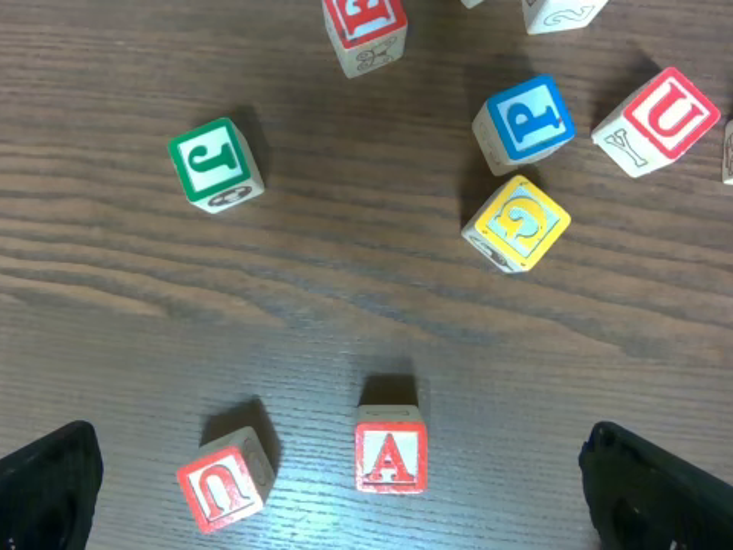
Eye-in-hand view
The z-distance from the camera to the spot at 287,109 is 24.2 cm.
The spot at 231,110 sits 24.2 cm from the camera.
The range from the camera to the spot at 405,106 is 24.2 cm.
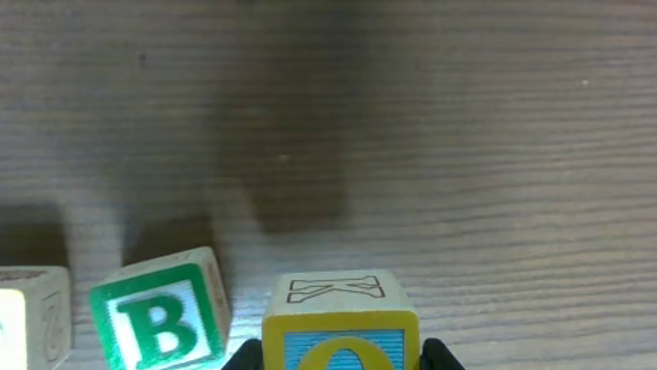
The z-distance from the camera to the spot at 289,90 is 15.4 cm.
The spot at 151,283 sits 11.9 cm from the camera.
The range from the camera to the spot at 545,76 is 16.8 cm.
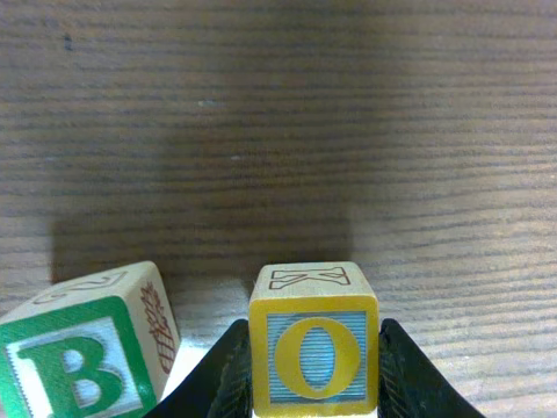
The z-distance from the camera to the spot at 56,51 is 10.4 cm.
The spot at 42,279 sits 11.1 cm from the camera.
The range from the camera to the spot at 451,220 is 11.9 cm.
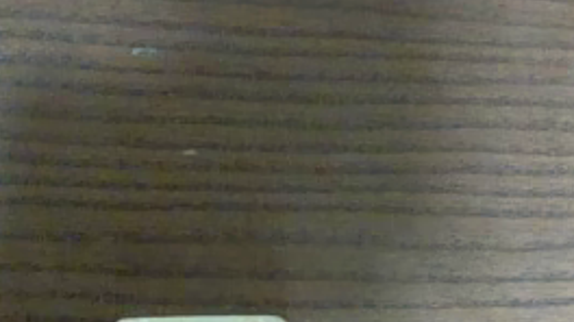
The z-distance from the camera to the spot at 333,233 is 12.0 cm.
The spot at 38,264 sits 11.0 cm from the camera.
The range from the camera to the spot at 16,244 is 10.9 cm.
